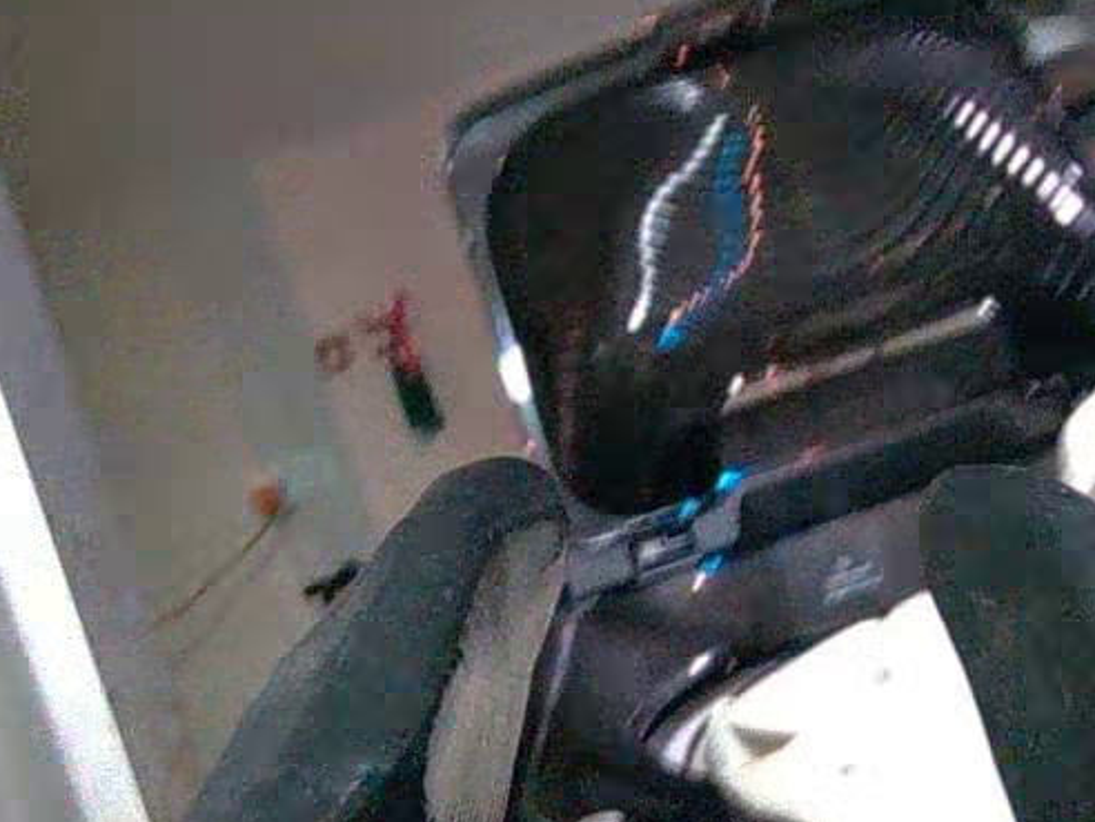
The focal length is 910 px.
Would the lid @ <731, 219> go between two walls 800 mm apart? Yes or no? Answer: Yes
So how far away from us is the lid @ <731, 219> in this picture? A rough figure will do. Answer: 608 mm
